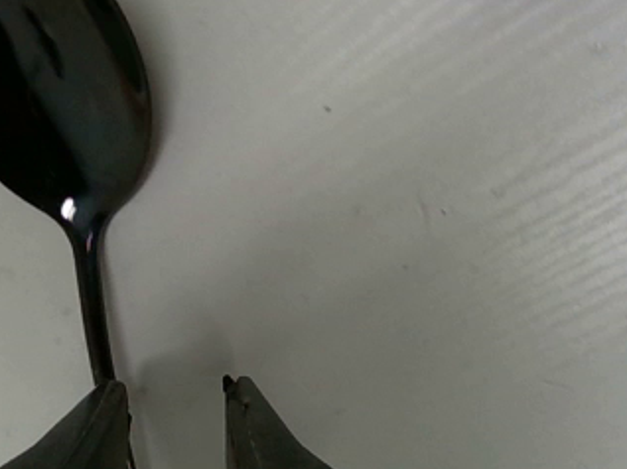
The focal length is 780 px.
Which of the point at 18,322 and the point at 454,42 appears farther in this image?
the point at 18,322

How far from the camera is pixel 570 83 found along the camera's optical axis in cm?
13.5

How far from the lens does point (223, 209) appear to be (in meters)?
0.146

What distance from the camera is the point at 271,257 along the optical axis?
148mm

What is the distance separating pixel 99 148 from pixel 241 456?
0.058 metres

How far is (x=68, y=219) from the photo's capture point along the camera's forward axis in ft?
0.459

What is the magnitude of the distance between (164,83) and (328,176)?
33 mm

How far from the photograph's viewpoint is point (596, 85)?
0.135m

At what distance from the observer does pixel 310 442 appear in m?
0.161

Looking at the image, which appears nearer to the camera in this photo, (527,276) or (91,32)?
(91,32)

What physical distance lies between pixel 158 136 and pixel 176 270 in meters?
0.026

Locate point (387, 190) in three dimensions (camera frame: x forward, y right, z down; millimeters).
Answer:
(143, 13, -8)

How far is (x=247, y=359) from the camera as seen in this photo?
0.511 feet

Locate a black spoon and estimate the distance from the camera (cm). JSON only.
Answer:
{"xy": [30, 66], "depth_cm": 12.3}

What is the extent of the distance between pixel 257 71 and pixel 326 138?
0.017 meters

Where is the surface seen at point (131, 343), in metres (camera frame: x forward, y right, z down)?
(0.157, -0.038, 0.022)

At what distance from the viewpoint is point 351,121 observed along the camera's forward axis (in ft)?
0.456

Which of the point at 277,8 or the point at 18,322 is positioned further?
the point at 18,322
